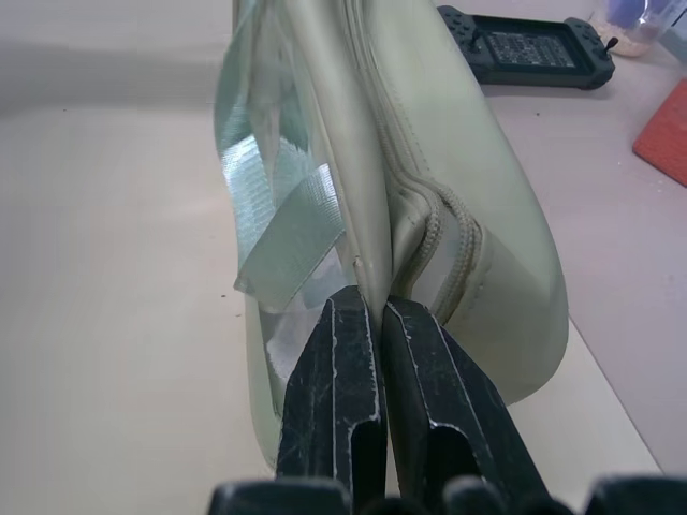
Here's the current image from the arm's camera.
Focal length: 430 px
Where along the depth axis is the point at (441,37), counting from the camera (inches)?
Around 5.7 inches
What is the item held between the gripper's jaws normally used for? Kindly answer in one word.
Storage
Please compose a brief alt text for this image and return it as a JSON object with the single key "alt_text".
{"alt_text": "A black robotic gripper grasping a pale green zippered pouch above a light-coloured surface."}
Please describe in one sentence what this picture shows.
The dark jaws of a gripper hold a pale green pouch with a zipper over a whitish surface, while a dark handheld device and a reddish object lie in the background.
In terms of distance from the camera, does the zipper at (433,230) exceed the point at (92,333)?
Nope
